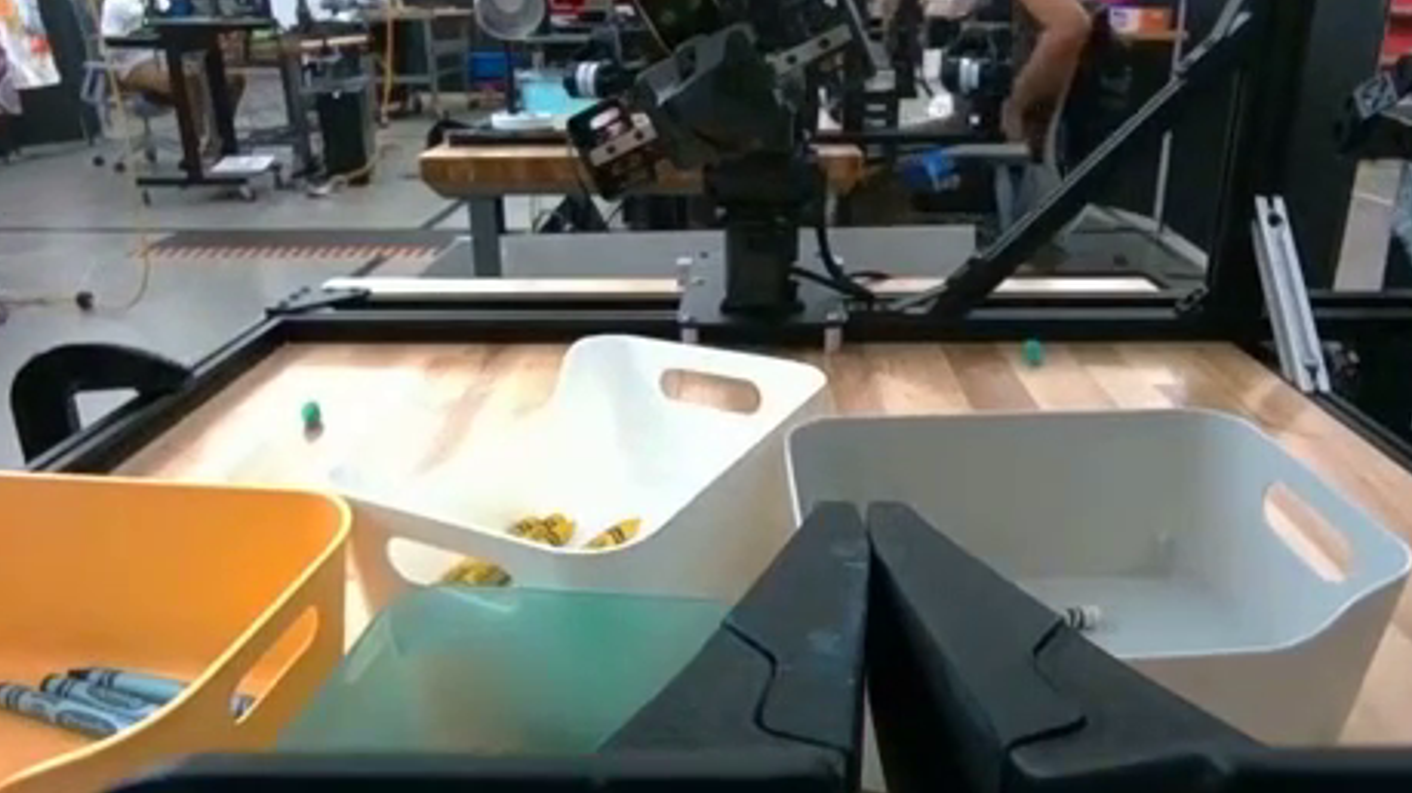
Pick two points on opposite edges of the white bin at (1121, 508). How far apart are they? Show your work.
True size ≈ 18.0 cm
Edge pixels: (925, 418), (1377, 641)
Size in the image = √((1377 − 925)² + (641 − 418)²) = 504 px
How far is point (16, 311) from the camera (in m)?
3.50
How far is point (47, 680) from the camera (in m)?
0.37
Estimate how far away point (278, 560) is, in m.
0.37
